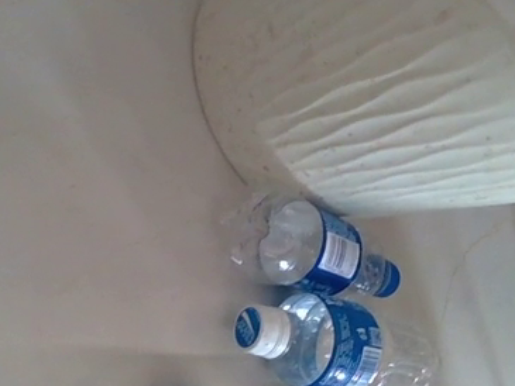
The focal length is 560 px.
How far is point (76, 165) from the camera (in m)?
0.317
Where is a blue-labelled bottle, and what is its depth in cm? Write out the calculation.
Pixel: (289, 241)
Edge pixels: (307, 291), (323, 210)
Size in pixels = √((323 - 307)² + (291 - 210)²) = 83 px
True size ≈ 5.3 cm
Depth = focal length × true size / size in pixels = 560 × 5.3 / 83 = 35.8 cm
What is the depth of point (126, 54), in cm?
34.9
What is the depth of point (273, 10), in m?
0.306
